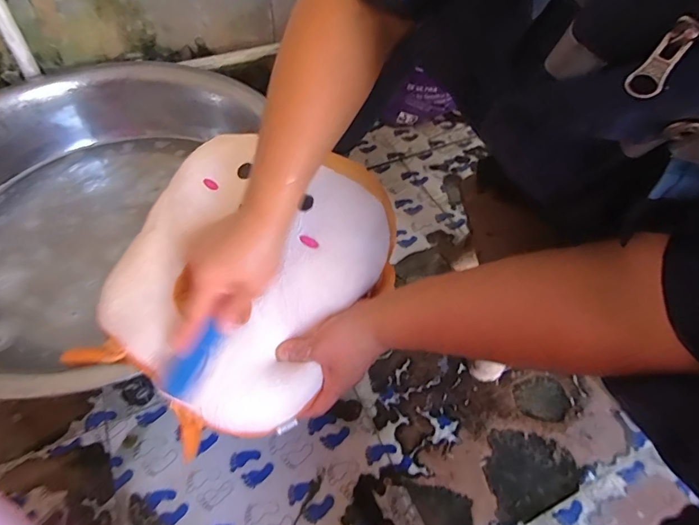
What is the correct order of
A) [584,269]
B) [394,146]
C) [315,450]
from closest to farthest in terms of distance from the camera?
[584,269]
[315,450]
[394,146]

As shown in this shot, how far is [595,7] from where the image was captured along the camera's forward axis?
0.169 metres

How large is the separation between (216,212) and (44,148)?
0.461 m

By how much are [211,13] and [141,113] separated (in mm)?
245

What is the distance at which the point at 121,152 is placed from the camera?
2.368 ft

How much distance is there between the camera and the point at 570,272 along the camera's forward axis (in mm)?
252

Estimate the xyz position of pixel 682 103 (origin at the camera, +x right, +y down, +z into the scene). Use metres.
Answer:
(0.118, -0.056, 0.151)

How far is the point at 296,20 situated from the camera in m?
0.300

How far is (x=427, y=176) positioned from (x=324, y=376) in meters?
0.543

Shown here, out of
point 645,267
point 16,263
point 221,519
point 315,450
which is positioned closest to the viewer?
point 645,267

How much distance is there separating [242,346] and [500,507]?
0.351m

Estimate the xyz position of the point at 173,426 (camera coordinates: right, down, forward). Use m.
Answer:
(-0.221, 0.206, 0.503)

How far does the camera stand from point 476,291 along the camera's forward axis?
284 mm

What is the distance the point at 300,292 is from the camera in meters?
0.382

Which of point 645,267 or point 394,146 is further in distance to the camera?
point 394,146

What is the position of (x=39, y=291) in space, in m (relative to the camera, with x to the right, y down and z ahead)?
(-0.416, 0.039, 0.528)

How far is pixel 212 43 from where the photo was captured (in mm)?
801

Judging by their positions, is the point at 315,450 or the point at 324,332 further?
the point at 315,450

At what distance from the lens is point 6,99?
2.026ft

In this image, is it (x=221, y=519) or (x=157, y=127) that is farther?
(x=157, y=127)

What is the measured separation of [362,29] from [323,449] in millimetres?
447

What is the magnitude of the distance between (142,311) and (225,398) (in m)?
0.126

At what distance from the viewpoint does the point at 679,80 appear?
14.9 cm
